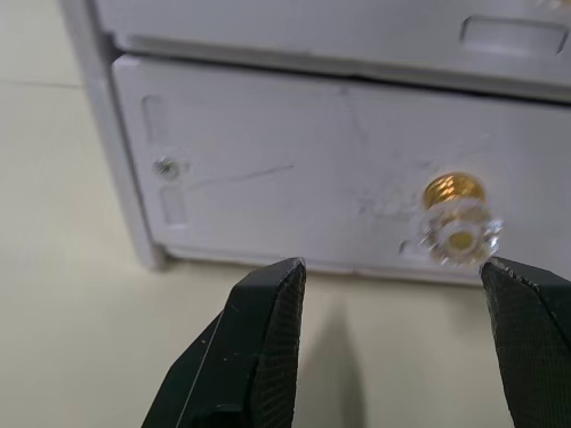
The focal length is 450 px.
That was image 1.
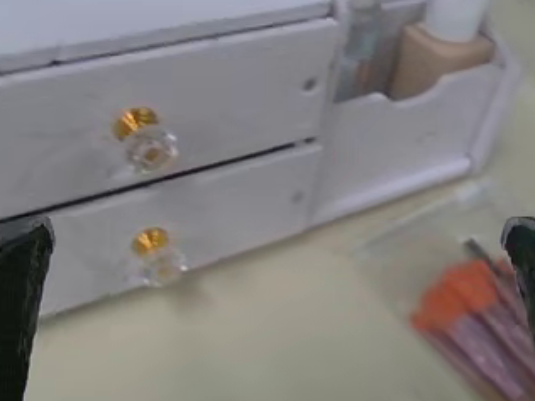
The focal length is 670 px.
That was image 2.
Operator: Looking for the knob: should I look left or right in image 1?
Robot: right
